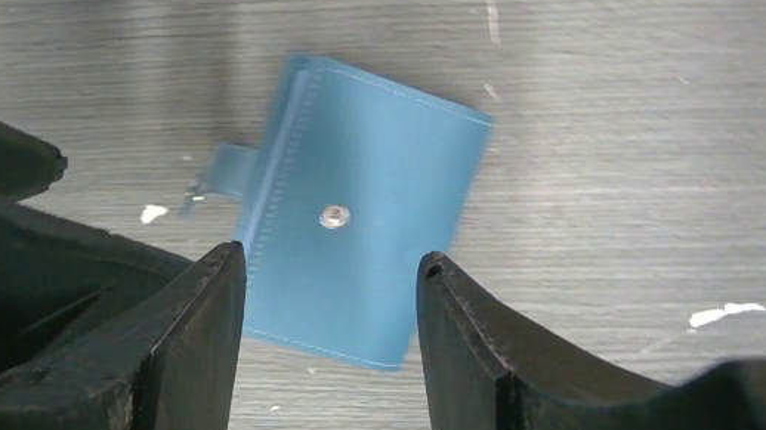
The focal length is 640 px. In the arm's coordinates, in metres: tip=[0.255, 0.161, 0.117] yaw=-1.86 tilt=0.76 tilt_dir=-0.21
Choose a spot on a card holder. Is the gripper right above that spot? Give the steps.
Card holder: at (365, 217)
Going straight down, the gripper lands at: (347, 213)
Offset right in the picture: about 0.007 m
Offset up in the picture: about -0.002 m
Picture right, in the arm's axes = (cos(yaw), sin(yaw)) = (cos(-1.86), sin(-1.86)) = (-0.285, -0.958)
Picture up, in the arm's axes = (-sin(yaw), cos(yaw)) = (0.958, -0.285)
Move = offset right * picture right + offset up * picture up = 0.007 * (-0.285, -0.958) + (-0.002) * (0.958, -0.285) = (-0.004, -0.006) m
New position = tip + move = (0.255, 0.161) + (-0.004, -0.006) = (0.251, 0.155) m
Distance to move = sqrt((-0.004)^2 + (-0.006)^2) = 0.007 m
Lined up (within 0.02 m)? 0.007 < 0.02, so yes
